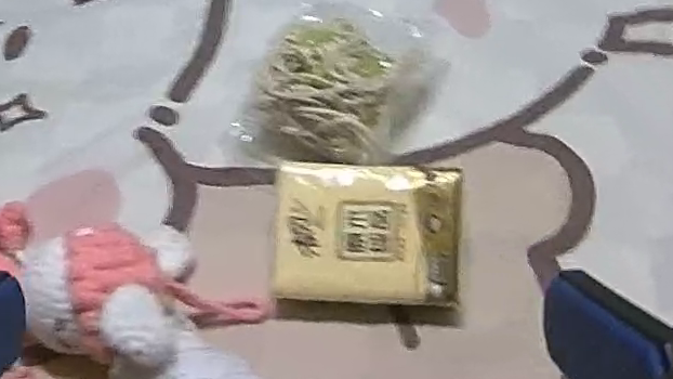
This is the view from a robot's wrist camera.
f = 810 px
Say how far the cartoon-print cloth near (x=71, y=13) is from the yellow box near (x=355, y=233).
about 233mm

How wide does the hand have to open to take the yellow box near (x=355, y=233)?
about 69mm

